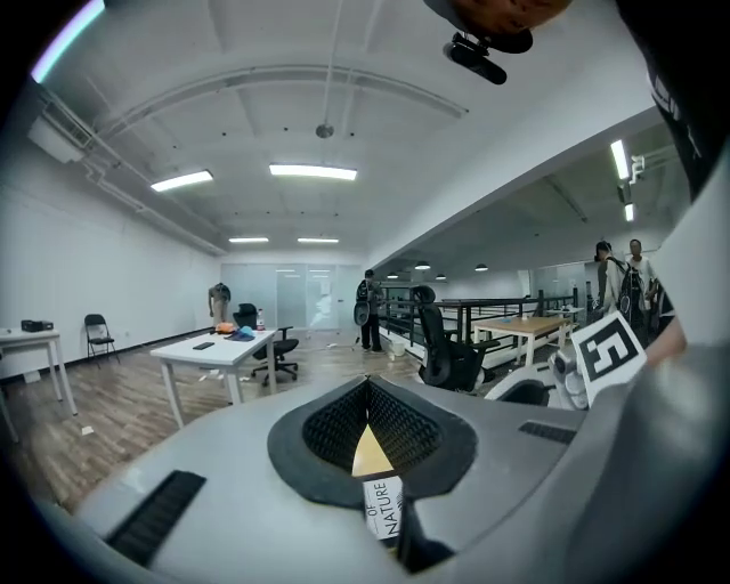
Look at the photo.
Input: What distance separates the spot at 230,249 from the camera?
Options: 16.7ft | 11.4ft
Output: 16.7ft
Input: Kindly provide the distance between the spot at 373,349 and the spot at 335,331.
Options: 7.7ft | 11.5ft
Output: 7.7ft
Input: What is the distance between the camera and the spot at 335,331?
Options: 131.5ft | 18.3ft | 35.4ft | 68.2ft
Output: 18.3ft
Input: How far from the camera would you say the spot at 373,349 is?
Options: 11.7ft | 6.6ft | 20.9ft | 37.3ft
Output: 11.7ft
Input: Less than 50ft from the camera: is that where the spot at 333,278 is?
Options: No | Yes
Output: Yes
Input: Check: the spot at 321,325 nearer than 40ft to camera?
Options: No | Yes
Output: Yes
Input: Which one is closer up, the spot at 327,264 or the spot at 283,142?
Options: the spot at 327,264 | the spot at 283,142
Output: the spot at 283,142
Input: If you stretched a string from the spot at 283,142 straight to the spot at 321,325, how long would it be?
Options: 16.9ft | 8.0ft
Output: 16.9ft
